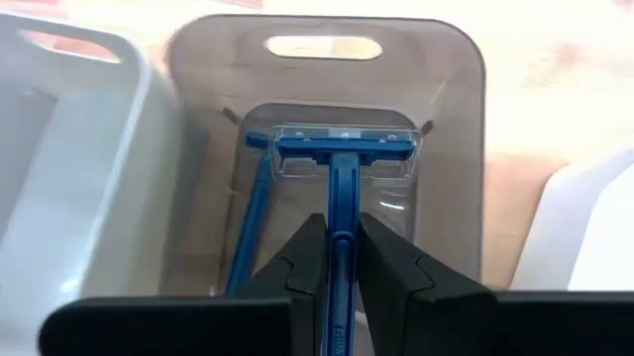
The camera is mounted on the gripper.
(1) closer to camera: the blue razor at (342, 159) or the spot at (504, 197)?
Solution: the blue razor at (342, 159)
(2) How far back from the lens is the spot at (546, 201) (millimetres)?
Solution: approximately 188 millimetres
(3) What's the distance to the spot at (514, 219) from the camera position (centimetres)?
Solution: approximately 19.5 centimetres
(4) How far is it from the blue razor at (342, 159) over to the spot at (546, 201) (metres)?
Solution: approximately 0.156 metres
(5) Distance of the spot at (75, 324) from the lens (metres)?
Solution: approximately 0.035 metres
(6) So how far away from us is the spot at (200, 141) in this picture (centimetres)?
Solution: approximately 20.5 centimetres
